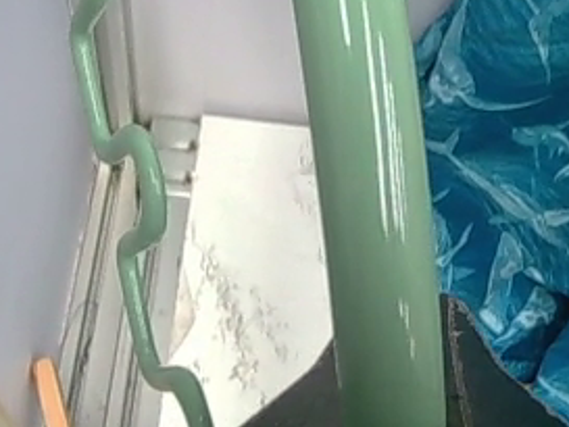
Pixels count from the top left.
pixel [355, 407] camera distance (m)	0.084
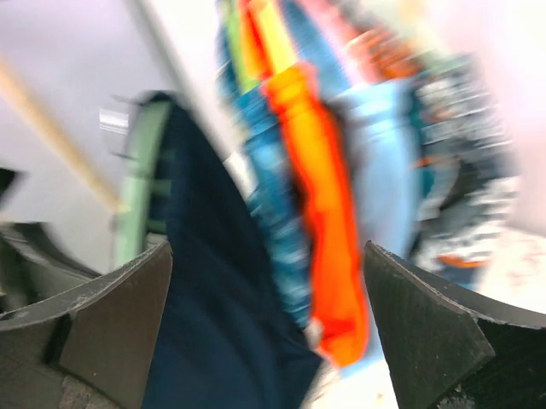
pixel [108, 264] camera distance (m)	0.820
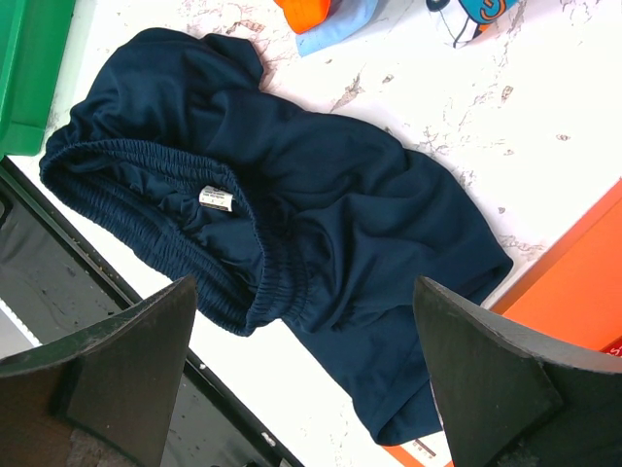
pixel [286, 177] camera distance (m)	0.336
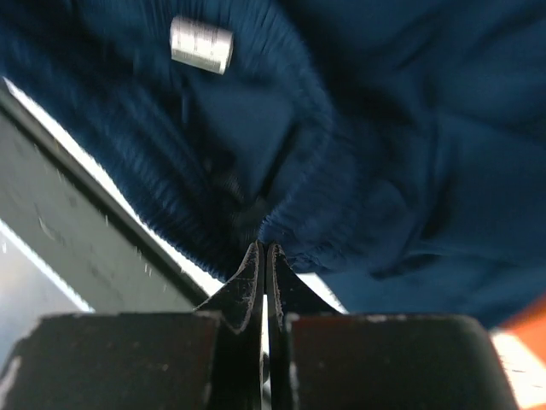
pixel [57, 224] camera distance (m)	0.330
